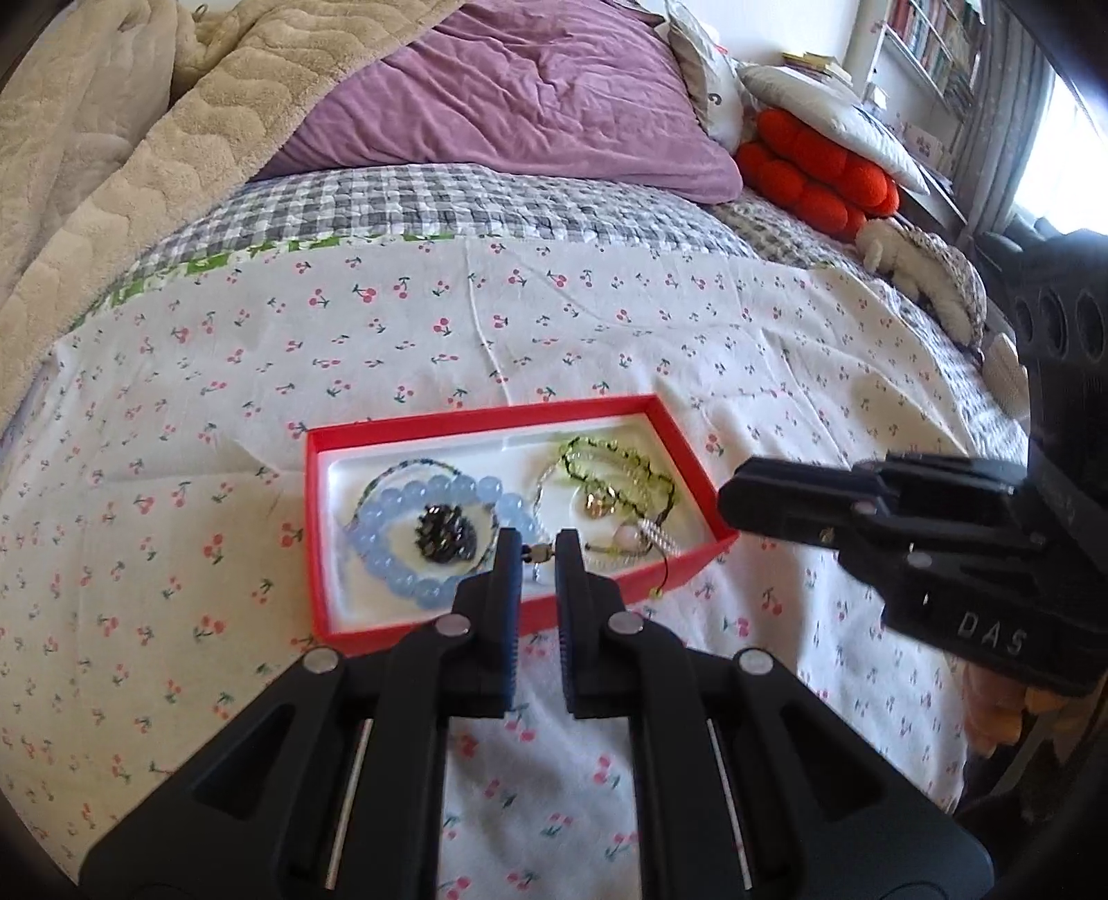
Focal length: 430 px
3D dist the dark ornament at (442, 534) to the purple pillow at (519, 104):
0.578 metres.
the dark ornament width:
0.024 metres.
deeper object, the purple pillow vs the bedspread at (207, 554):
The purple pillow.
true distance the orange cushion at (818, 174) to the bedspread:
1.059 metres.
